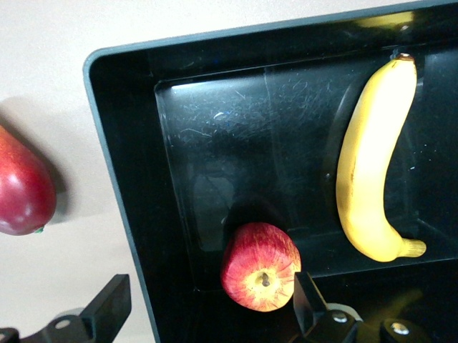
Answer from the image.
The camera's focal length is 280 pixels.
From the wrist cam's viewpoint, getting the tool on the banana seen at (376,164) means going up.
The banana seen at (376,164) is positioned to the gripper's right.
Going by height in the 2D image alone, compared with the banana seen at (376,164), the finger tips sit lower.
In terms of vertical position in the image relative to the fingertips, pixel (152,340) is further down.
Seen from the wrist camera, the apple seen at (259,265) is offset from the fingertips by 0.033 m to the right.
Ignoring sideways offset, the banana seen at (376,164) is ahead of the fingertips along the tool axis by 0.071 m.
